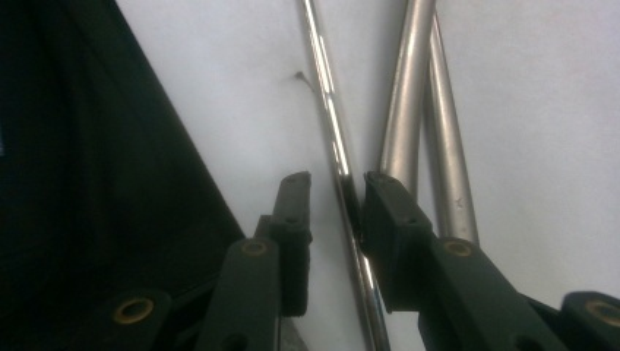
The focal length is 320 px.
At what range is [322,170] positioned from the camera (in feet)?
0.39

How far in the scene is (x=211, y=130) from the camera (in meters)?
0.12

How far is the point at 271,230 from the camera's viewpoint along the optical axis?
7.5cm

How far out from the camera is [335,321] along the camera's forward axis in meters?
0.12

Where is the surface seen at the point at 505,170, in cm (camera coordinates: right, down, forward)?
(7.7, -0.2, 12.4)

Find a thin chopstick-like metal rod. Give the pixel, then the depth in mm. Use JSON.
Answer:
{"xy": [334, 146], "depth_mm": 120}

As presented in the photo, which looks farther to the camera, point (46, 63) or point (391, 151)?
point (46, 63)

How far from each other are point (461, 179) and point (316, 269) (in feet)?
0.21

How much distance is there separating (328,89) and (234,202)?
0.179ft

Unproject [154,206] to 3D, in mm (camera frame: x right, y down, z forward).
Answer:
(-94, 19, 191)

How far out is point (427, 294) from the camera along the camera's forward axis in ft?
0.22

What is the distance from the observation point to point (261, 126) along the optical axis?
11.8cm

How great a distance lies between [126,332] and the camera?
0.05m

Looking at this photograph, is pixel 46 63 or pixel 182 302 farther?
pixel 46 63

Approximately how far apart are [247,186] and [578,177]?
0.427 feet

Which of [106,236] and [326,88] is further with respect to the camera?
[106,236]

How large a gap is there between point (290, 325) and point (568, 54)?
151mm

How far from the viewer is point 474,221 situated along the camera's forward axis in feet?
0.40
